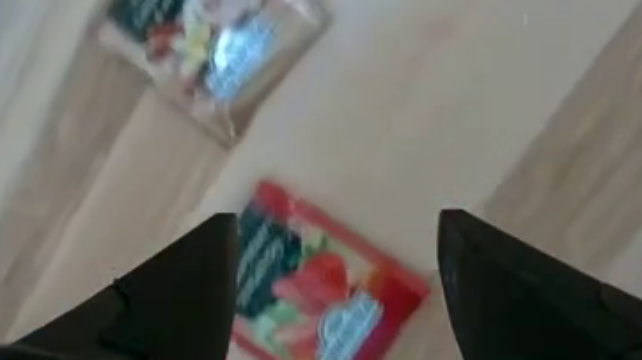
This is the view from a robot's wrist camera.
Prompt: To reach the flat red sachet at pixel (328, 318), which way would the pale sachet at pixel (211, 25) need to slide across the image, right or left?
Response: Right

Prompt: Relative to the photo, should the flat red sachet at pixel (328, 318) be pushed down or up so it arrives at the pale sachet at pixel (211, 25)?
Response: Up

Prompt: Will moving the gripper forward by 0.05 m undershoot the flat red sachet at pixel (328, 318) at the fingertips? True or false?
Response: True

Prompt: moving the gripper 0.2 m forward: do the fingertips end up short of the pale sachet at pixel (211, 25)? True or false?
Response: False

